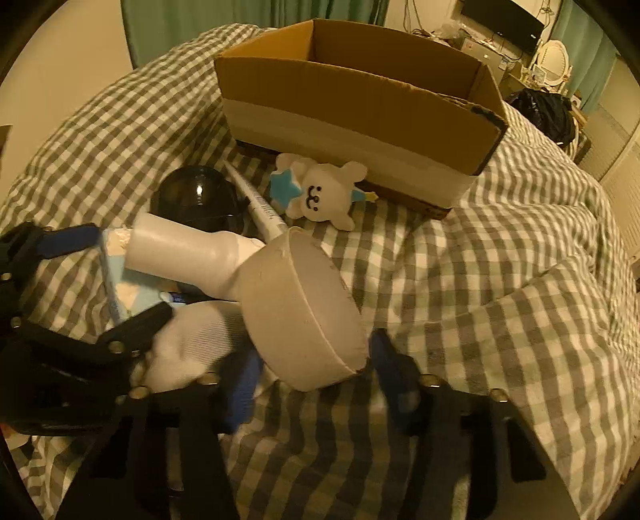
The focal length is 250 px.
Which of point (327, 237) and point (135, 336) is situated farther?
point (327, 237)

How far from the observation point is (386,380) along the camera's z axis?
0.09 m

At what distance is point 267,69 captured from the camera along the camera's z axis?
124 mm

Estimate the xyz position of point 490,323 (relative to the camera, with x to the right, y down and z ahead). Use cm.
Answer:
(8.9, 2.9, 10.4)

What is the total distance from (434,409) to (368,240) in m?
0.14

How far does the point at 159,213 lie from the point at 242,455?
0.539 feet

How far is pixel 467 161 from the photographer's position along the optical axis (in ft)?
0.42

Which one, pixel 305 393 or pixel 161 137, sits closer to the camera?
pixel 305 393

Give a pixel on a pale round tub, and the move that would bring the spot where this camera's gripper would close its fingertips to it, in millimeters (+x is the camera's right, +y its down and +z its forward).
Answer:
(302, 308), offset (-7, -22, -41)

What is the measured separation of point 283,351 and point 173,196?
0.14 meters

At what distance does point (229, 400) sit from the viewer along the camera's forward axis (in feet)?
0.22

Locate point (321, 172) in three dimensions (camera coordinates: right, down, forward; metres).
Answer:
(0.002, -0.067, 0.164)

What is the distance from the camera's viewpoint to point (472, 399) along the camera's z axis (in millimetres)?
67

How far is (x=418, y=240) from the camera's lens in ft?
0.58

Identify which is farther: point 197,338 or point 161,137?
point 161,137

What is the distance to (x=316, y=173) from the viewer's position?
0.16 meters

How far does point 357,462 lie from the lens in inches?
3.39

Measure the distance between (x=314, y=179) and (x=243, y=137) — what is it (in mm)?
97
